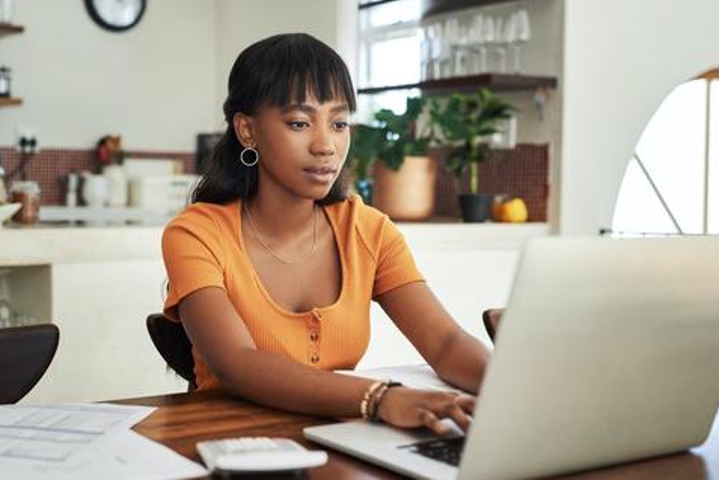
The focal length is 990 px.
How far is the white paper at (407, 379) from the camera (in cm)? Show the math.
Opposite edges: (340, 371), (460, 390)
True size ≈ 18.4 cm
Apparent size = √((460 - 340)² + (390 - 371)²) = 121 px
Depth = focal length · true size / apparent size = 990 · 18.4 / 121 = 150.5 cm
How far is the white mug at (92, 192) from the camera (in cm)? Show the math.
Opposite edges: (94, 173), (94, 208)
True size ≈ 20.0 cm
Apparent size = 208 - 173 = 35 px
Depth = focal length · true size / apparent size = 990 · 20.0 / 35 = 565.7 cm
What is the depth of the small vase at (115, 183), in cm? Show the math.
Opposite edges: (114, 164), (120, 207)
True size ≈ 25.9 cm
Apparent size = √((120 - 114)² + (207 - 164)²) = 43 px
Depth = focal length · true size / apparent size = 990 · 25.9 / 43 = 596.3 cm
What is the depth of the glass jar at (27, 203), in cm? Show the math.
Opposite edges: (25, 180), (25, 224)
True size ≈ 15.0 cm
Apparent size = 224 - 180 = 44 px
Depth = focal length · true size / apparent size = 990 · 15.0 / 44 = 337.5 cm
